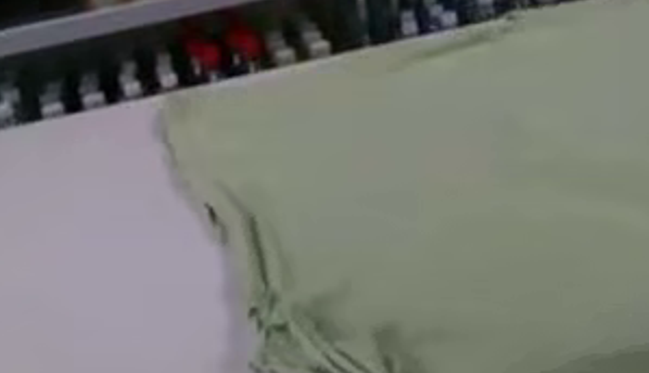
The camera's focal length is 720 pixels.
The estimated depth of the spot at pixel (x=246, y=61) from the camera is 1.376 metres.
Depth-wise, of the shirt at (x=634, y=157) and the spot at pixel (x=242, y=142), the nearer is the shirt at (x=634, y=157).
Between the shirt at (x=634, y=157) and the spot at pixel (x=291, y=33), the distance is 1.160 metres.
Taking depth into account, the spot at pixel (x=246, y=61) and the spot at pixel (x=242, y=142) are 0.884 metres apart.
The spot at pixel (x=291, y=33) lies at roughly 1.517 metres from the camera.
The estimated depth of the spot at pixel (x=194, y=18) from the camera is 1.487 metres.
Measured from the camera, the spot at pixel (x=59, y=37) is 1.268 metres away.
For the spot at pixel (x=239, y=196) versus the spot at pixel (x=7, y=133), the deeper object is the spot at pixel (x=7, y=133).
